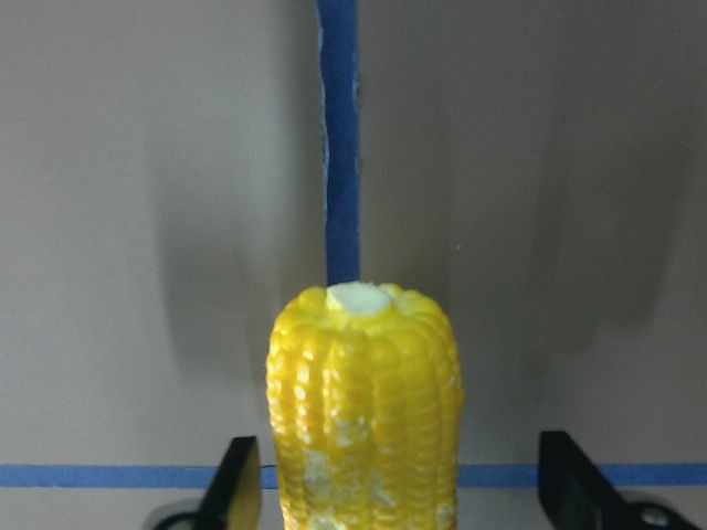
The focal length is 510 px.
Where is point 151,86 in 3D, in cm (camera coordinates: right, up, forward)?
(-5.5, 4.8, 13.7)

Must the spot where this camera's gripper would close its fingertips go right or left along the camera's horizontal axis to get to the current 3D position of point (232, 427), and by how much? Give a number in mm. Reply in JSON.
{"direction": "left", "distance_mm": 55}

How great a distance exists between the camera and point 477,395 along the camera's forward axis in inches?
6.65

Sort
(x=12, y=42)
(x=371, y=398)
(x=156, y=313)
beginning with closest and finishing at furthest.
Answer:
(x=371, y=398) → (x=12, y=42) → (x=156, y=313)

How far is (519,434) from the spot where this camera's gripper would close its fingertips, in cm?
4.5

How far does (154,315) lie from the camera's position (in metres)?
0.161

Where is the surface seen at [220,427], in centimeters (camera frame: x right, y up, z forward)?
(-4.6, -5.5, 17.5)

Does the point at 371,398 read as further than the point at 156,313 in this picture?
No

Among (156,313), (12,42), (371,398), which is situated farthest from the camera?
(156,313)

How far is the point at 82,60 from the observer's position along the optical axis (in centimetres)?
13.5

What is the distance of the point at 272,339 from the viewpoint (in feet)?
0.426

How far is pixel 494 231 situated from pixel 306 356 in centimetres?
6.8

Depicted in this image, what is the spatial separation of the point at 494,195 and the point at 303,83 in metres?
0.061

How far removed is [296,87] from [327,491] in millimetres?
103

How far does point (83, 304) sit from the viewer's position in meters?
0.160

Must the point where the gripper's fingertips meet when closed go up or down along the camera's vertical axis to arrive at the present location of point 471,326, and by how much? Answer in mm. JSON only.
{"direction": "up", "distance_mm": 39}

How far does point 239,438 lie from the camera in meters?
0.145

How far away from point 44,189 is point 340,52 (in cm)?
9.3

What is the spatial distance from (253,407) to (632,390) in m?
0.125

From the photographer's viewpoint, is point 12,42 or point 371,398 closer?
point 371,398

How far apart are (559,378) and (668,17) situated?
0.107 meters

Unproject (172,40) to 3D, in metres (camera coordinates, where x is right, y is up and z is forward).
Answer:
(-0.048, 0.059, 0.133)

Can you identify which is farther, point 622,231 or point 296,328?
point 622,231

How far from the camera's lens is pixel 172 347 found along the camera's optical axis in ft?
0.539

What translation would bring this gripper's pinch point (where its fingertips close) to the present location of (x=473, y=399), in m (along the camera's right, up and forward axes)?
(0.026, 0.014, 0.009)

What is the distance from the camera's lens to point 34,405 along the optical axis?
17.3 centimetres

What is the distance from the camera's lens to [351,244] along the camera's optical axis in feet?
0.498
